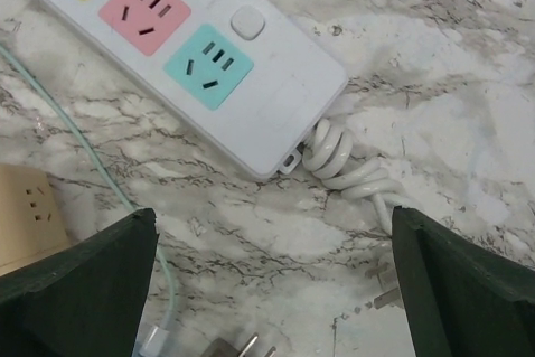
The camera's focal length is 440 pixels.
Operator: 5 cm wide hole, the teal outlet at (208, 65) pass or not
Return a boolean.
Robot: True
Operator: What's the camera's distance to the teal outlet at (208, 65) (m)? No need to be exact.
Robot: 0.23 m
